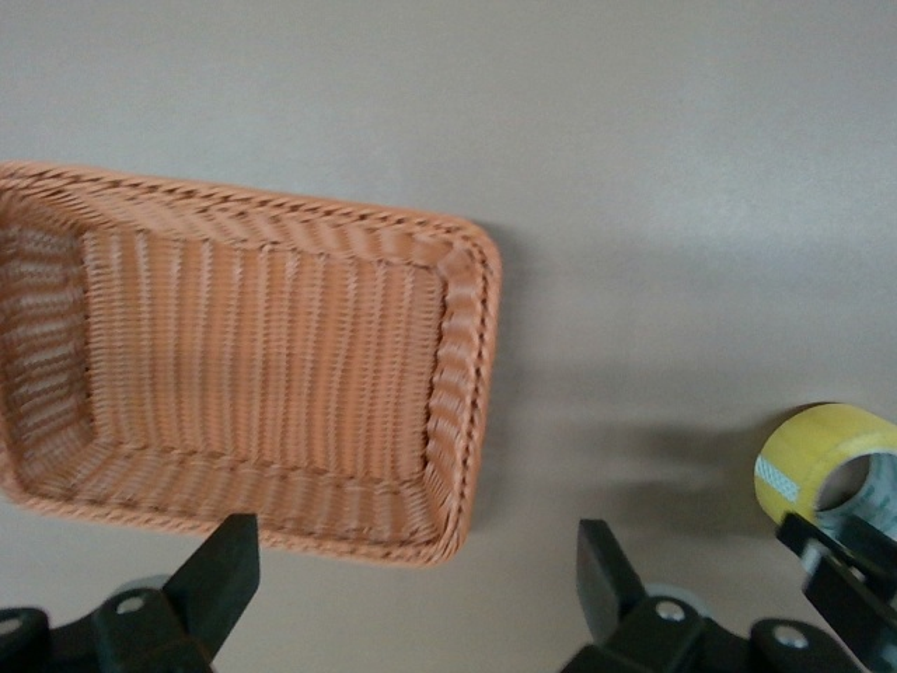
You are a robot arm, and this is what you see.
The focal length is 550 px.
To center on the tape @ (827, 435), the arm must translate right.
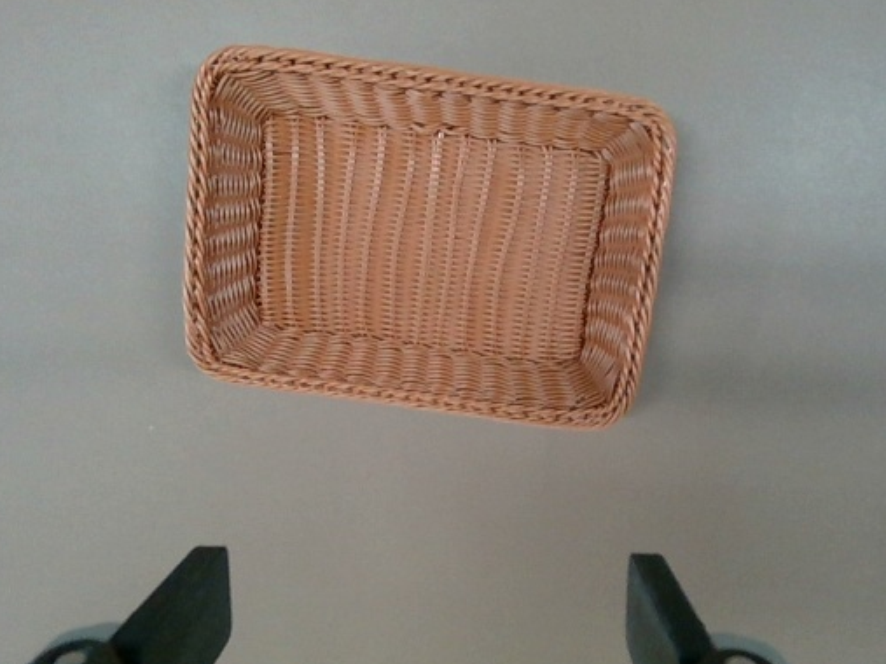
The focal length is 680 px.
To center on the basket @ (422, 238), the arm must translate left.
